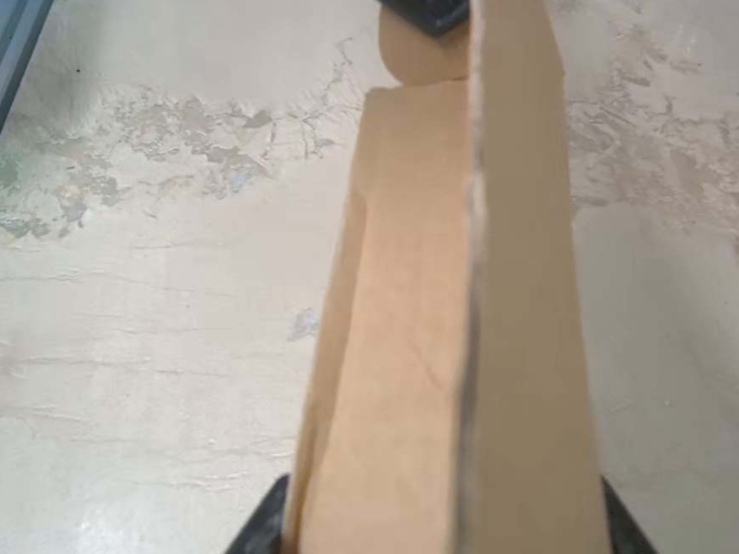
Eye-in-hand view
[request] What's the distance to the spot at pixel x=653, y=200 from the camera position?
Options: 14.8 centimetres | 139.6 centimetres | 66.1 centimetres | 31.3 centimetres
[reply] 31.3 centimetres
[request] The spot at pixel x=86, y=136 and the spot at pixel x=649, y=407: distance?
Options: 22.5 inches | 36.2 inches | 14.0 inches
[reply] 14.0 inches
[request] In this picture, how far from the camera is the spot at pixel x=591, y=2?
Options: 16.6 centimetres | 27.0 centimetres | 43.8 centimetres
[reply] 43.8 centimetres
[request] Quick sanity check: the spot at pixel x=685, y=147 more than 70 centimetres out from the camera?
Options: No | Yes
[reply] No
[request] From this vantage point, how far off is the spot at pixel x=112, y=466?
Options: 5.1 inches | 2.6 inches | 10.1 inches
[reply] 10.1 inches
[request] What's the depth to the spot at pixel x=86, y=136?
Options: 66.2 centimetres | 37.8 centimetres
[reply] 37.8 centimetres
